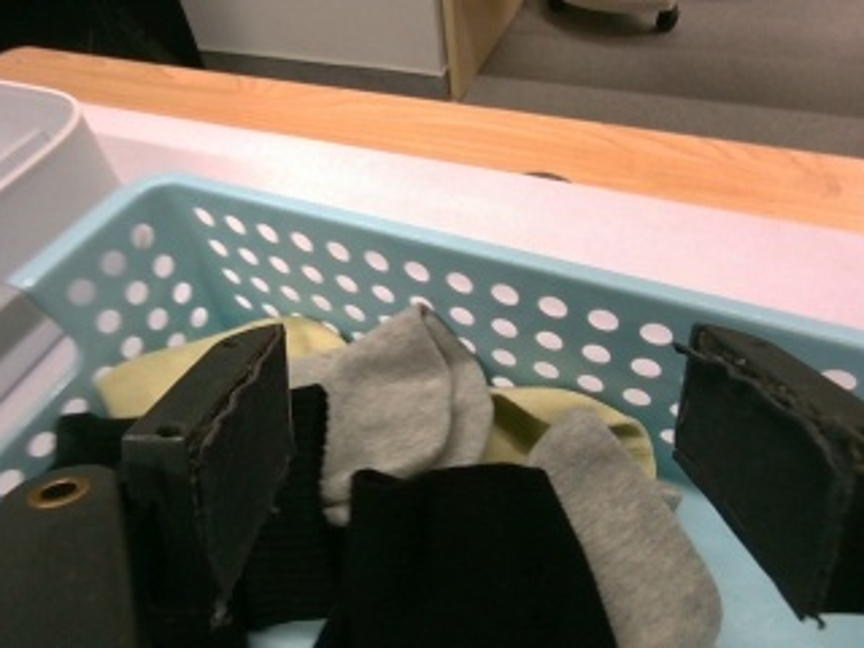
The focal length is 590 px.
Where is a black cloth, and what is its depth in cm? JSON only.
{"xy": [468, 573], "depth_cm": 14.0}
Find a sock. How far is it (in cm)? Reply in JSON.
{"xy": [652, 573], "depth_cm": 15.1}
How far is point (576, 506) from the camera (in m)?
0.163
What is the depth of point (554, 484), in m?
0.168
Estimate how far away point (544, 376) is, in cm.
19.9
